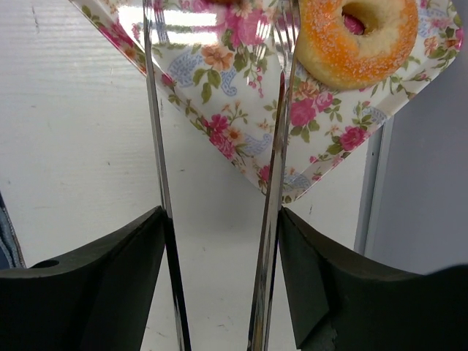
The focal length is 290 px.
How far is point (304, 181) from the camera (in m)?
0.264
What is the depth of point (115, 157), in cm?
23.9
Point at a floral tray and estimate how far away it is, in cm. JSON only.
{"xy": [216, 61], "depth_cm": 22.3}
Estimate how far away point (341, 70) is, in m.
0.213
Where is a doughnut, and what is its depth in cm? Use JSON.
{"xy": [346, 61], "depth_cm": 21.0}
